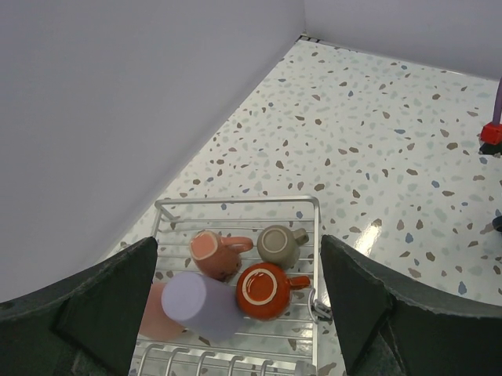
Moving the center of a region of interest from the pink tumbler near (152,319) over to the beige cup near (279,244), is the horizontal move to the right or left? right
To slide the lavender tumbler near (198,304) away from the beige cup near (279,244), which way do I push it, left or right, from the camera's view? left
Suppose the orange-red cup near (263,291) gets towed away from the pink tumbler near (152,319). Which side of the orange-red cup near (263,291) is at the front, right or left? right
